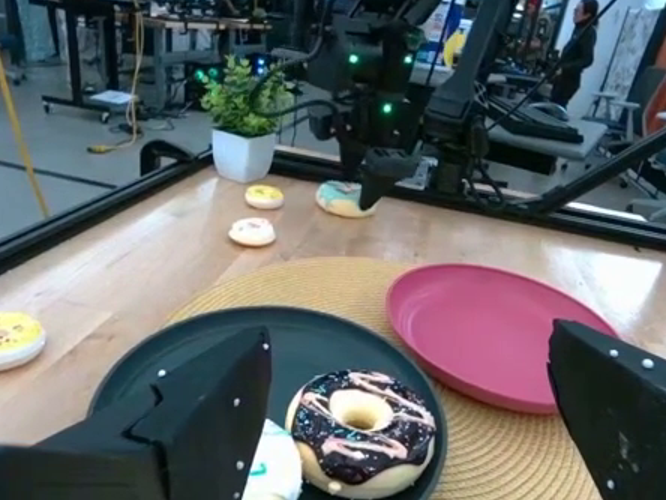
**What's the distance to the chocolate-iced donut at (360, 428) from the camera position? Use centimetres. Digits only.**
26.8

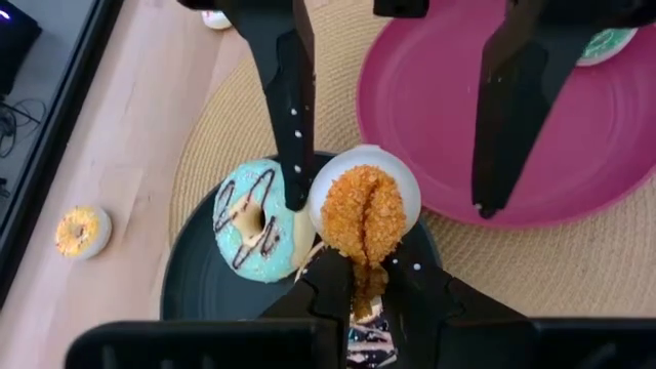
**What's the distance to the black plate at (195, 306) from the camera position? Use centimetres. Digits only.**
24.3

